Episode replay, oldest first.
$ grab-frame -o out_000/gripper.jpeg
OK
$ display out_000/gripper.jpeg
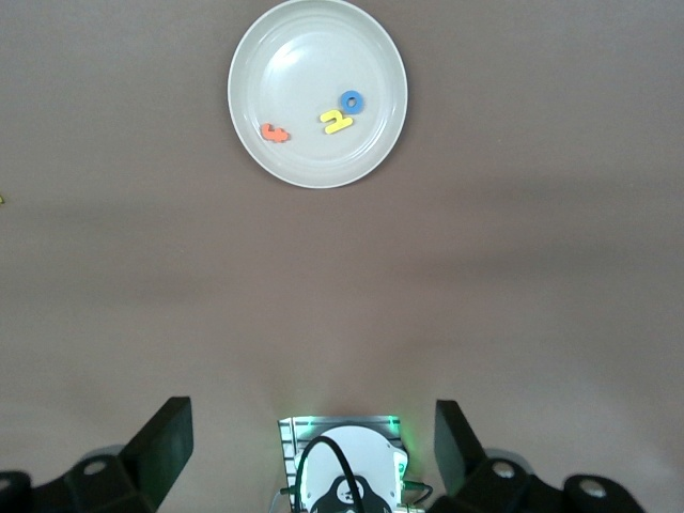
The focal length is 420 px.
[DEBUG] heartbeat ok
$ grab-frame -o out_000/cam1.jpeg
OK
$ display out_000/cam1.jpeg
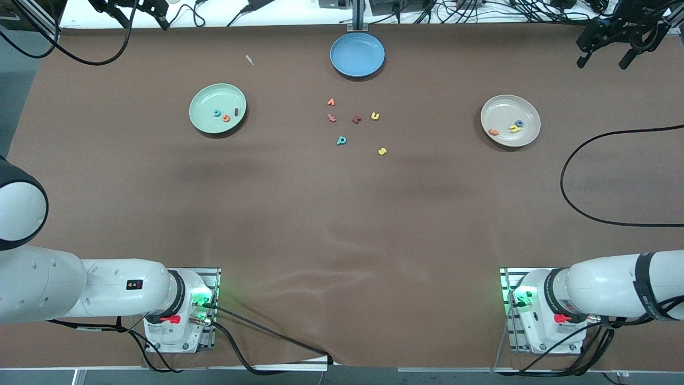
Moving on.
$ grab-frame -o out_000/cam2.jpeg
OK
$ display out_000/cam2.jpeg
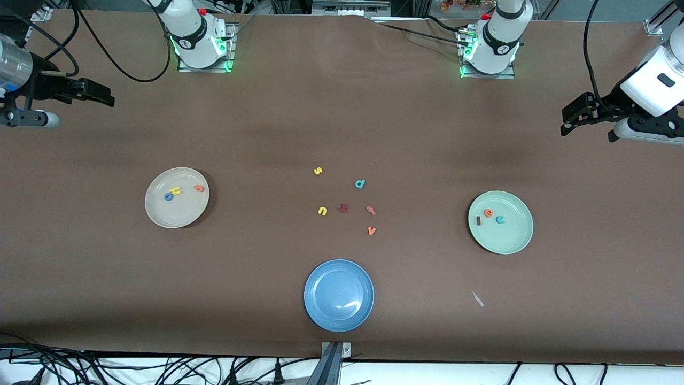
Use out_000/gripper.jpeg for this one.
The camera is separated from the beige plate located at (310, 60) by 45.9 cm.
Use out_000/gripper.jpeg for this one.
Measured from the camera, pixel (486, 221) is 53.2 cm away.
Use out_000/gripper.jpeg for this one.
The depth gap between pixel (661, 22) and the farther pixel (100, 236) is 10.8 cm.
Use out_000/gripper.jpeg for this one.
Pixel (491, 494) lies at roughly 9.4 cm from the camera.
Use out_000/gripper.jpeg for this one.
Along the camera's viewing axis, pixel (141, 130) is 49.5 cm out.
